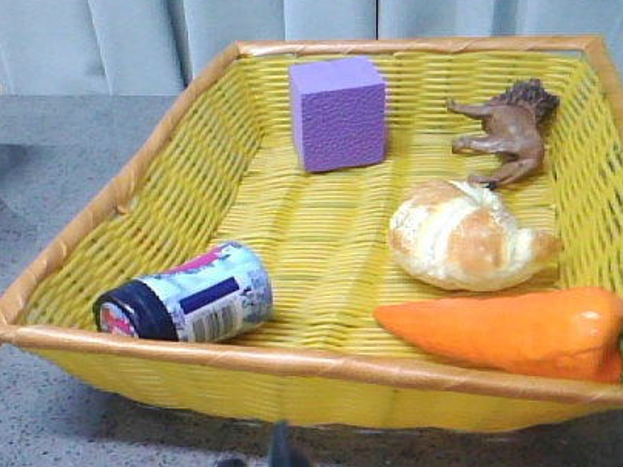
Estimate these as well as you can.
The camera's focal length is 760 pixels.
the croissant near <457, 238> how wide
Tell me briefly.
Looks like 7.7 centimeters.
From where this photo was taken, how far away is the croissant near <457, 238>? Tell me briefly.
About 40.0 centimeters.
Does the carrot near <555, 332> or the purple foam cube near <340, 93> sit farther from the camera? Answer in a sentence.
The purple foam cube lies farther out.
